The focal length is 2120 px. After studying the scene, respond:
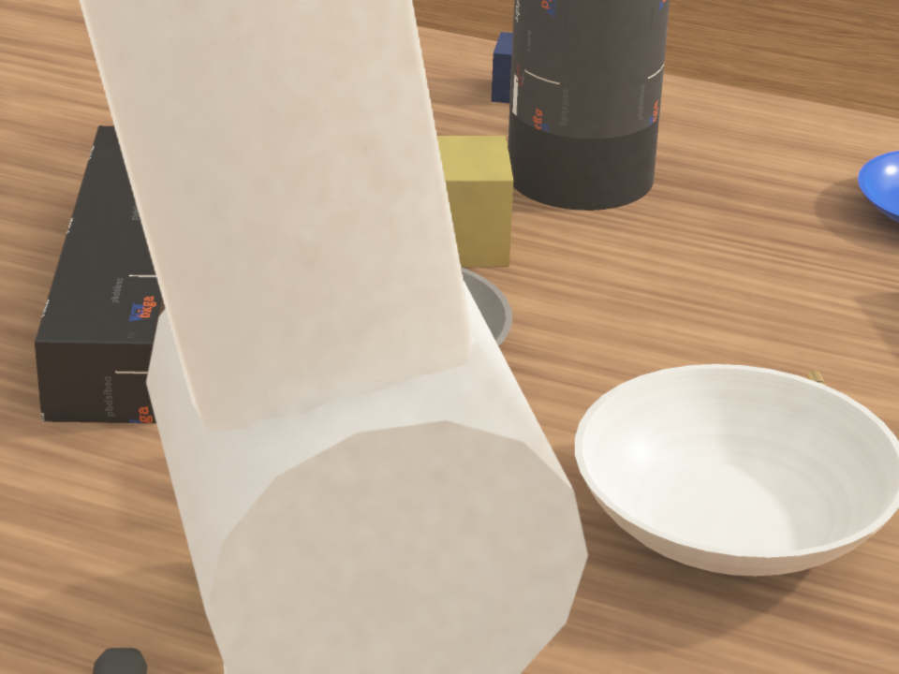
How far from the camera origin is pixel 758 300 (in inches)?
38.90

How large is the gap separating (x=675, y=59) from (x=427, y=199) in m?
2.826

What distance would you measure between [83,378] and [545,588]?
360 millimetres

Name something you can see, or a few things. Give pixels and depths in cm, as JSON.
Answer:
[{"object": "box", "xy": [100, 303], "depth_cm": 89.2}]

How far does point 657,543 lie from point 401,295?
0.283 metres

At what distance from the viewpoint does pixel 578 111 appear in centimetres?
103.0

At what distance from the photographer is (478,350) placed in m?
0.577

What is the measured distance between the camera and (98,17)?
493 millimetres

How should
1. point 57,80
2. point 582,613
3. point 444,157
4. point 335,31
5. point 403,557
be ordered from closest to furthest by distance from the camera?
point 335,31, point 403,557, point 582,613, point 444,157, point 57,80

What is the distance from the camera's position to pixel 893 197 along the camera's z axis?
107.1 cm

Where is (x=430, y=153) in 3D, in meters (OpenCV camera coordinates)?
(-0.005, -0.046, 0.531)

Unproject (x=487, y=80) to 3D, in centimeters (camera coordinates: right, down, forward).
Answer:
(2.1, -14.4, 118.5)

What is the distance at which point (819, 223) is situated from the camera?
1.054 m

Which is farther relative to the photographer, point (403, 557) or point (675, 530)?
point (675, 530)

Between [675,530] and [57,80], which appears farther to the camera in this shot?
[57,80]

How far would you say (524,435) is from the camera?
546 millimetres

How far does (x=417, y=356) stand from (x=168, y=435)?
0.307 feet

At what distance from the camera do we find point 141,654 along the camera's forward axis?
2.472 ft
